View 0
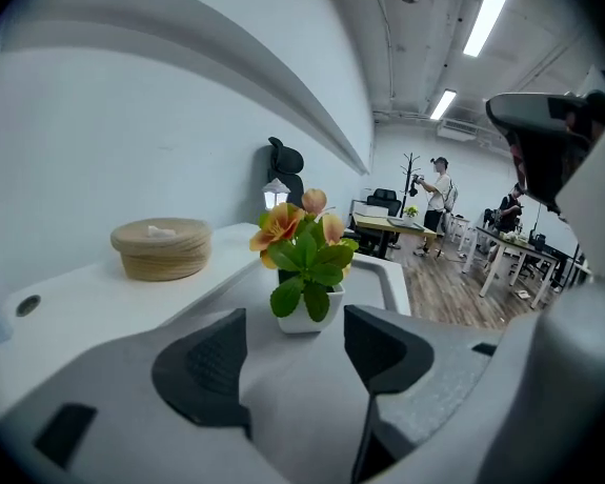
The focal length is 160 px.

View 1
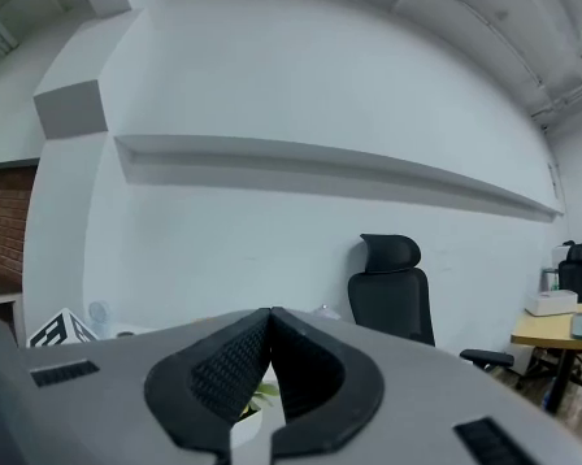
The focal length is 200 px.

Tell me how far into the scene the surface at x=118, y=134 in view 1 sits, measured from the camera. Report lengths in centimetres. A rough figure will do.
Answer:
54
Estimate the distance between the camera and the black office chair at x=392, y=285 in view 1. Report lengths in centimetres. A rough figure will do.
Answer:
80
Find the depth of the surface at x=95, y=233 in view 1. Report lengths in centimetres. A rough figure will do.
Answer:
51
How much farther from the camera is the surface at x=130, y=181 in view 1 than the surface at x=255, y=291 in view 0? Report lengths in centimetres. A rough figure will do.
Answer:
43
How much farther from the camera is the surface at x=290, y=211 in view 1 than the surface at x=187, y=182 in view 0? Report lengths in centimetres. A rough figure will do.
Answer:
38
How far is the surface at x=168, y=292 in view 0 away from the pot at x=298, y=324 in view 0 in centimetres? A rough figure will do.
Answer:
23
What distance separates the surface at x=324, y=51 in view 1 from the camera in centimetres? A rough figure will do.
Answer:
78
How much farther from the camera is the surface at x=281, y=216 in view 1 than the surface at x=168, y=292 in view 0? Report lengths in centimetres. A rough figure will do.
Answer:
60
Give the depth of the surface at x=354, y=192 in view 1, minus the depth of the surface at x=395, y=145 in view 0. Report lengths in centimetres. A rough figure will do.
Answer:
-297
